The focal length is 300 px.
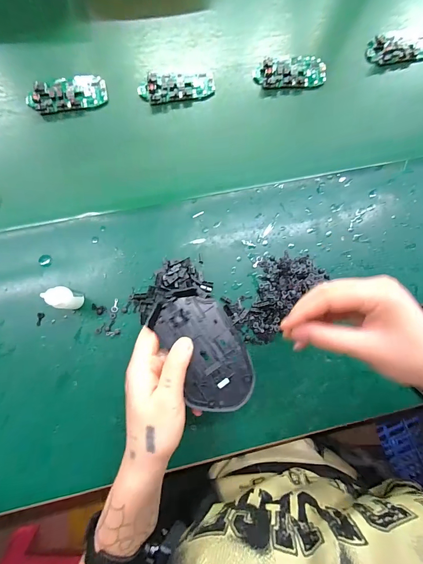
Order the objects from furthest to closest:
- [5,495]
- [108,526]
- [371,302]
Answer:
1. [5,495]
2. [108,526]
3. [371,302]

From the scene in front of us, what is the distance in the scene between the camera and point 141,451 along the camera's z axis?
24.3 cm

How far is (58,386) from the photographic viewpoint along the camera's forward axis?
1.084 ft

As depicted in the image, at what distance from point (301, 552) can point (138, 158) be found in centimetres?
43.3

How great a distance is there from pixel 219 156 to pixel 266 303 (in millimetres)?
215

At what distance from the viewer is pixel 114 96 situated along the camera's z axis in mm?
387

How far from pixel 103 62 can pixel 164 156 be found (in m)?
0.15

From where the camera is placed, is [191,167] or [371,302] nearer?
[371,302]

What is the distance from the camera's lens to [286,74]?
0.40 meters

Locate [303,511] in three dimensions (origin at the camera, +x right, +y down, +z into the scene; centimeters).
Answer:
(8.1, 20.1, 26.0)

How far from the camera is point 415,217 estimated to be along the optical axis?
382 mm

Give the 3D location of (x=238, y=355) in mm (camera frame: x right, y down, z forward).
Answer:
(26, 69, 279)

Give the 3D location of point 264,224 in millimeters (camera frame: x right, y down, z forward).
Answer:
(65, -71, 366)

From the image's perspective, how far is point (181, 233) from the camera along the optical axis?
35.7 centimetres

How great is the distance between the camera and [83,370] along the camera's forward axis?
33.2 centimetres

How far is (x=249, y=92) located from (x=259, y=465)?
0.50 metres

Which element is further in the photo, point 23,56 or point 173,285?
point 23,56

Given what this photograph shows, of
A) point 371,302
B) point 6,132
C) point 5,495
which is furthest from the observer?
point 6,132

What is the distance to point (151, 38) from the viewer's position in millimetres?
404

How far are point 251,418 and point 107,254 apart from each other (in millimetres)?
250

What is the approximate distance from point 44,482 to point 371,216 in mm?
493

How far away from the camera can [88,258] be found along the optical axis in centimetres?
34.7

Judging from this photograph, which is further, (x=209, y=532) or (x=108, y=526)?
(x=108, y=526)
